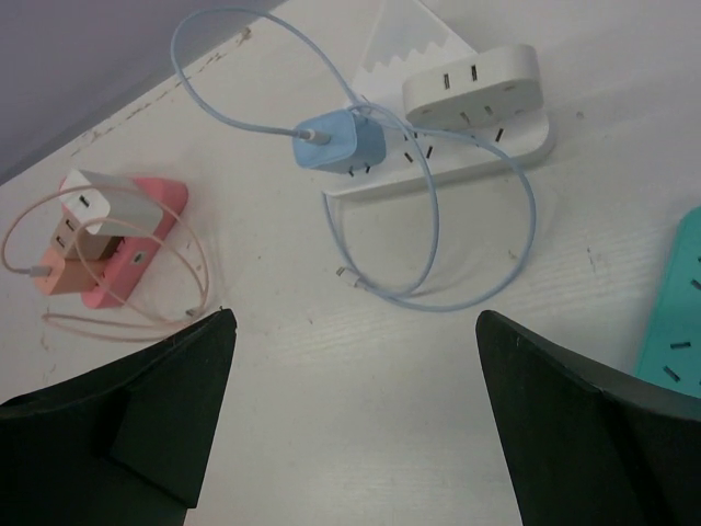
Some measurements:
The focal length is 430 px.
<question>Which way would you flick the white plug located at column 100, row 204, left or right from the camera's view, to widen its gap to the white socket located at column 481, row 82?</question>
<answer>left</answer>
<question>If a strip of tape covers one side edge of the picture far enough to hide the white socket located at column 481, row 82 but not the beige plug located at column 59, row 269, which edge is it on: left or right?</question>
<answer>right</answer>
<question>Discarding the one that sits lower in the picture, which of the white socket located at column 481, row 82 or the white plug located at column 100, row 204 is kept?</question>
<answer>the white socket</answer>
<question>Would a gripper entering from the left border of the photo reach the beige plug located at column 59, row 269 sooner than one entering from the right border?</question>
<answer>yes</answer>
